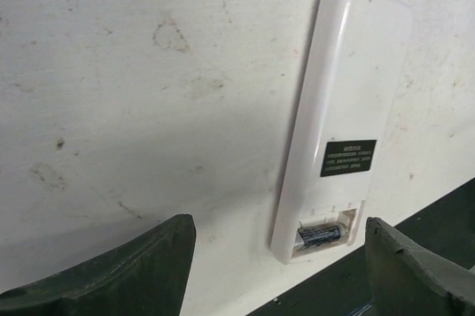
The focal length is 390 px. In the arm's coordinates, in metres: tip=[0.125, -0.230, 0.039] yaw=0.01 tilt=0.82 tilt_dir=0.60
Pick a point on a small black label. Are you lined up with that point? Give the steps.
Small black label: pixel (347, 158)
Where the gripper would land if lowered straight down: (234, 193)
Error right in the picture ≈ 0.052 m
Error up in the picture ≈ 0.008 m
Picture right, in the arm's axes = (cos(yaw), sin(yaw)) = (cos(0.01), sin(0.01)) = (1.000, 0.010)
Picture up, in the arm's axes = (-sin(yaw), cos(yaw)) = (-0.010, 1.000)
Move = error right * picture right + error up * picture up = 0.052 * (1.000, 0.010) + 0.008 * (-0.010, 1.000) = (0.052, 0.009) m
New position = tip + move = (0.125, -0.230) + (0.052, 0.009) = (0.177, -0.221) m
Distance to move = sqrt(0.052^2 + 0.009^2) = 0.053 m
Lined up (within 0.02 m)? 0.053 >= 0.02, so no
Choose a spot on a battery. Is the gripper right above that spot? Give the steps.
Battery: pixel (323, 234)
Where the gripper would land if lowered straight down: (234, 193)
Error right in the picture ≈ 0.045 m
Error up in the picture ≈ -0.034 m
Picture right, in the arm's axes = (cos(yaw), sin(yaw)) = (cos(0.01), sin(0.01)) = (1.000, 0.010)
Picture up, in the arm's axes = (-sin(yaw), cos(yaw)) = (-0.010, 1.000)
Move = error right * picture right + error up * picture up = 0.045 * (1.000, 0.010) + (-0.034) * (-0.010, 1.000) = (0.045, -0.034) m
New position = tip + move = (0.125, -0.230) + (0.045, -0.034) = (0.170, -0.264) m
Distance to move = sqrt(0.045^2 + (-0.034)^2) = 0.056 m
Lined up (within 0.02 m)? 0.056 >= 0.02, so no
